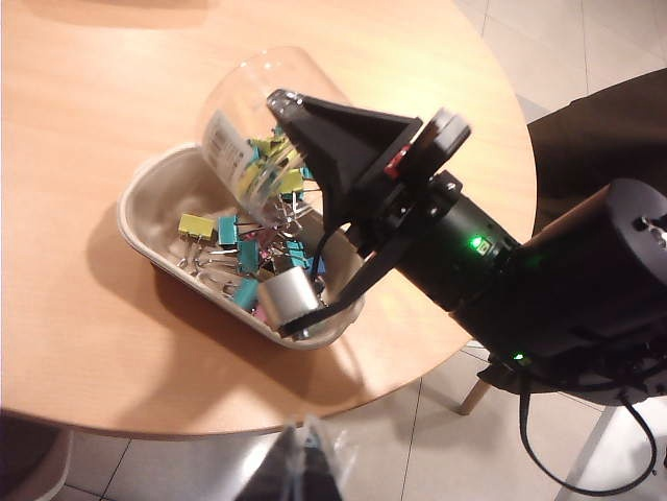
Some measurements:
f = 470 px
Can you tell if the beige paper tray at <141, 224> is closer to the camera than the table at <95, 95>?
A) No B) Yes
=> B)
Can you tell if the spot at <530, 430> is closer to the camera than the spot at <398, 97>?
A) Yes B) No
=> B)
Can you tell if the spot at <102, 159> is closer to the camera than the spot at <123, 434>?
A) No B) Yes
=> A)
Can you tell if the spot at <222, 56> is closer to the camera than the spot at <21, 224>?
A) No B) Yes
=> A)
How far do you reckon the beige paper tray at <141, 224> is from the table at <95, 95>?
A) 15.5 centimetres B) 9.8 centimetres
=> A)
